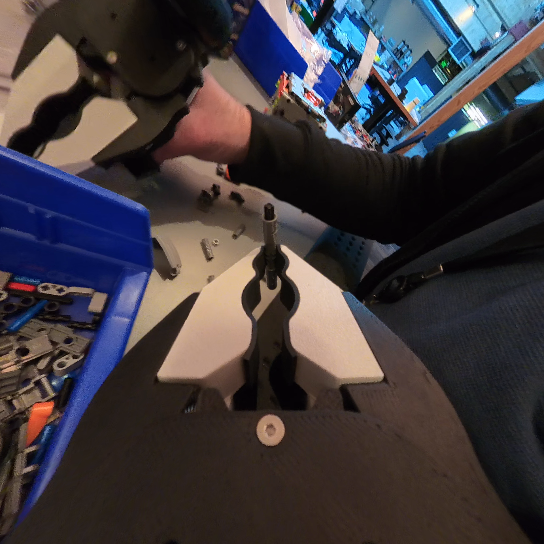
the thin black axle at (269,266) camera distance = 13.8 cm
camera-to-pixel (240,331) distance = 7.7 cm
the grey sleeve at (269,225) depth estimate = 11.3 cm
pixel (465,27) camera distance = 441.3 cm
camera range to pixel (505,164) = 25.4 cm
